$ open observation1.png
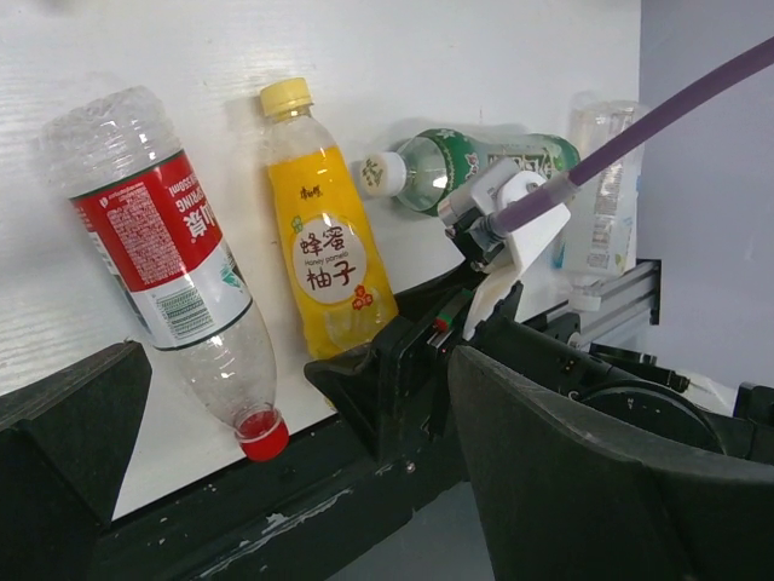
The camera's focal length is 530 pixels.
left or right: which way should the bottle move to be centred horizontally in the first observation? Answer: Right.
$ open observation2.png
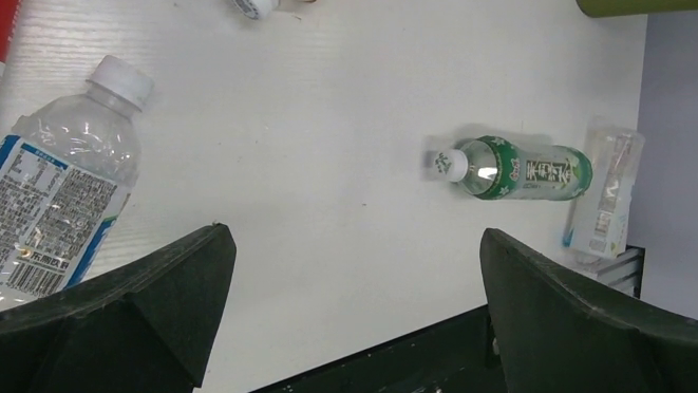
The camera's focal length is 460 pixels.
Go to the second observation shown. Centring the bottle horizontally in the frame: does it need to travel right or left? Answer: Left.
